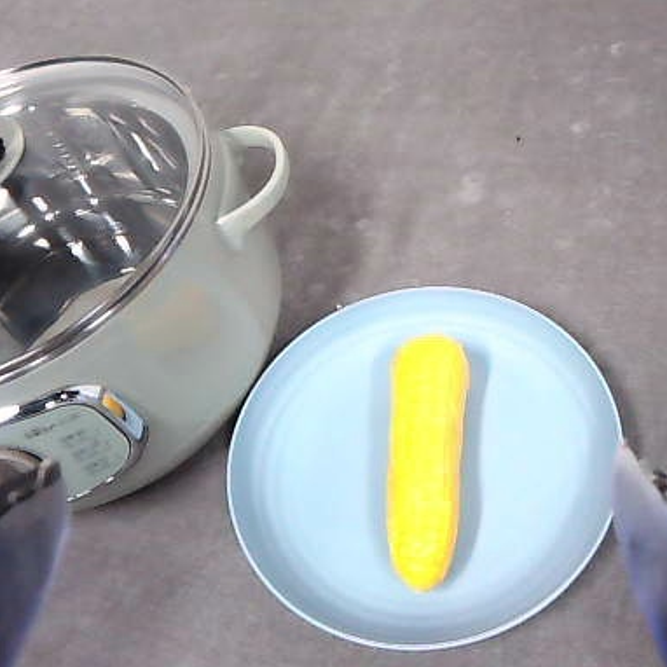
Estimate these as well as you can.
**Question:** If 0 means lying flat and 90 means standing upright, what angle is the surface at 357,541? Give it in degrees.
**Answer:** 0°

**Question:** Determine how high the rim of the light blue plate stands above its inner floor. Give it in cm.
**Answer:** 2 cm

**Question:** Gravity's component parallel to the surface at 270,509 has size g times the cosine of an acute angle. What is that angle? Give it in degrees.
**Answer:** 67°

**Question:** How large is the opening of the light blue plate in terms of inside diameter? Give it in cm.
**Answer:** 19 cm

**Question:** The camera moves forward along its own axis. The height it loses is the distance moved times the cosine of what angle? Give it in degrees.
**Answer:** 39°

